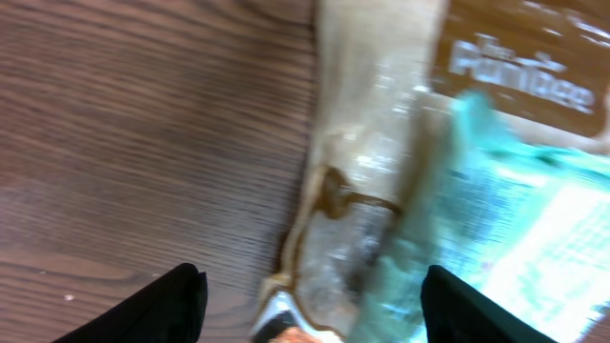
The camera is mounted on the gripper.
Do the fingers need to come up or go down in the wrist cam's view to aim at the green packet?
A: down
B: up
B: up
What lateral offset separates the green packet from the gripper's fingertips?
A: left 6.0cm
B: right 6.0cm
B: right 6.0cm
